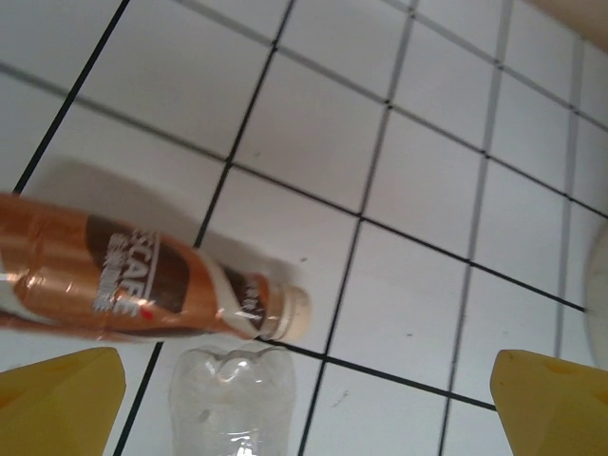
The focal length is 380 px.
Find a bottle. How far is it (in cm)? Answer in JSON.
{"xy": [89, 275], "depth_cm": 15.4}
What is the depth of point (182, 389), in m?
0.209
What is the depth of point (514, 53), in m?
0.365
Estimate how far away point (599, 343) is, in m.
0.310
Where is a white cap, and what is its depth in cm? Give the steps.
Location: (294, 323)
Opposite edges: (290, 340), (299, 288)
Size in pixels = √((299 − 290)² + (340 − 288)²) = 53 px
Real size ≈ 3.0 cm
Distance from the camera = focal length × real size ÷ size in pixels = 380 × 3.0 ÷ 53 = 21.5 cm
